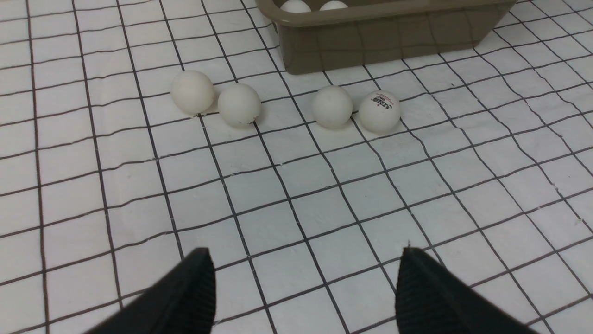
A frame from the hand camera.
Prompt: What's the z-distance of the point at (239, 264) from the camera?
A: 0.20 m
B: 0.33 m
C: 0.12 m
D: 0.53 m
Response: B

Prompt: What's the z-distance of the point at (167, 36) from the camera?
A: 0.48 m
B: 0.32 m
Response: A

Prompt: Estimate depth: the point at (20, 176).
A: 0.08 m
B: 0.17 m
C: 0.74 m
D: 0.35 m
Response: D

Prompt: So how far away from us is the point at (124, 130) in this picture?
A: 0.20 m
B: 0.10 m
C: 0.05 m
D: 0.39 m
Response: D

Prompt: Depth of the point at (430, 58) from the viewer?
A: 0.71 m
B: 1.01 m
C: 0.50 m
D: 0.35 m
Response: C

Prompt: Range to the point at (88, 18)?
A: 0.48 m
B: 0.79 m
Response: A

Prompt: Estimate the distance between the camera and the point at (116, 28).
A: 0.48 m
B: 0.16 m
C: 0.81 m
D: 0.28 m
Response: A

Prompt: distance from the point at (430, 58) to the point at (88, 18)?
A: 0.19 m
B: 0.40 m
Response: B

